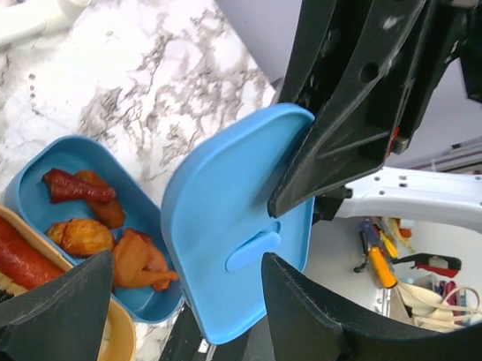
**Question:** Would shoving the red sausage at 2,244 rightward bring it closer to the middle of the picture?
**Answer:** yes

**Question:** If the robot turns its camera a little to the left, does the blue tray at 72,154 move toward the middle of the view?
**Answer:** yes

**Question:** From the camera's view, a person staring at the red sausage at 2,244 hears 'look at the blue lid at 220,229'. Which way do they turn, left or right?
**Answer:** right

